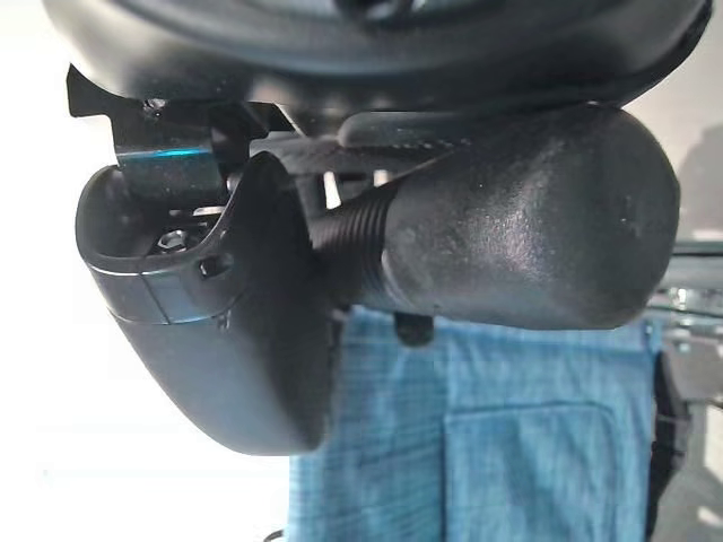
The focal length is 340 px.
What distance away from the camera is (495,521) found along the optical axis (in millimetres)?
202

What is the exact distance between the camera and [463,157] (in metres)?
0.066

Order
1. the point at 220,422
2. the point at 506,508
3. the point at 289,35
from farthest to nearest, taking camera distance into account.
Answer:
the point at 506,508 → the point at 220,422 → the point at 289,35

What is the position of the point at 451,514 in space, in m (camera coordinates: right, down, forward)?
(0.051, 0.130, 0.192)

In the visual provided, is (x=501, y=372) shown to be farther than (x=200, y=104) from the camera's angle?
Yes

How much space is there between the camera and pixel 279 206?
0.228 ft

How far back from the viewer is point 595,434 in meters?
0.251

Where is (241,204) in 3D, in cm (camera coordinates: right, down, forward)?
(-2.1, -1.4, 6.0)

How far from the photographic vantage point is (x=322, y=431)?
0.089m

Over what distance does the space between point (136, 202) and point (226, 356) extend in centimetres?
3.4

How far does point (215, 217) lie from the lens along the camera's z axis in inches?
2.53

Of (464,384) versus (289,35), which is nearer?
(289,35)

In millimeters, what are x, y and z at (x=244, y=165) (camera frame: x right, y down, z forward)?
(-22, -22, 64)

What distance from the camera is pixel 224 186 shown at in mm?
62

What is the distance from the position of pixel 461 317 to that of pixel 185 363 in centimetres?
5.6

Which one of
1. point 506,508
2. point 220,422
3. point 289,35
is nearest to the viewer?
point 289,35

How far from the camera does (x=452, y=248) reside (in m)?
0.062

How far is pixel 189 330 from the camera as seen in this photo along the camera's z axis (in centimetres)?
6.1

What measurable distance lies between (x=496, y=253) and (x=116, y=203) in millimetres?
69

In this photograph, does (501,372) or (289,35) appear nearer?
(289,35)

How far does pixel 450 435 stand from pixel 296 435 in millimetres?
145

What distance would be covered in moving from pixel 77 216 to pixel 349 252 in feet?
0.176
